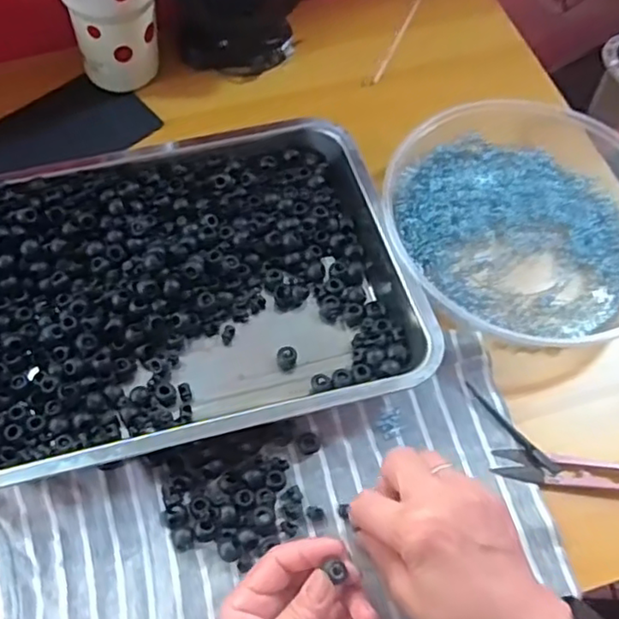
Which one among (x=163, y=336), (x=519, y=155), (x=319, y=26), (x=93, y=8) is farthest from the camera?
(x=319, y=26)

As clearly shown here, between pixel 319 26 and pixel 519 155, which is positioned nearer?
pixel 519 155

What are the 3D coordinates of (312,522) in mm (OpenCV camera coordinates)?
(0, 148, 405)

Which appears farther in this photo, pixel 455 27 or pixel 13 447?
pixel 455 27

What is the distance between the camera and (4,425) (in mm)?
394

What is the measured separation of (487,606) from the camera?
313mm

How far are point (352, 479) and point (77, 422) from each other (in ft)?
0.65

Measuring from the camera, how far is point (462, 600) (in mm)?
313

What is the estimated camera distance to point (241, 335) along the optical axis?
47.4 cm

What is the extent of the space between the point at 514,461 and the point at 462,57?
394 millimetres

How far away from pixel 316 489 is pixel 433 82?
0.42 meters

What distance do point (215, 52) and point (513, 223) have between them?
313mm

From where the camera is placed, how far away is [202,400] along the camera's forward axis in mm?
434

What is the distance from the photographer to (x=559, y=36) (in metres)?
0.84

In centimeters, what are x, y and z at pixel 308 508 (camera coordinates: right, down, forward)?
(-0.2, 13.9, 40.7)

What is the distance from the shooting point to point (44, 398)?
1.344ft

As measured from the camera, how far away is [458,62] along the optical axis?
63.7 cm

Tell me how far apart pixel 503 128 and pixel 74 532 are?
19.14 inches

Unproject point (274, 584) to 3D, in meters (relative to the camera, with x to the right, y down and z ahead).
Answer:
(-0.022, 0.165, 0.345)

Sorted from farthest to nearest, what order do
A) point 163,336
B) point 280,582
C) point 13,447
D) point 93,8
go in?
point 93,8 > point 163,336 > point 13,447 > point 280,582

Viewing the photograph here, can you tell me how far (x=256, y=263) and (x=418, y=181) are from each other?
154 millimetres

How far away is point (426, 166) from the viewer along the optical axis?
547mm

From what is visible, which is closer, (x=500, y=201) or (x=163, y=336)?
(x=163, y=336)
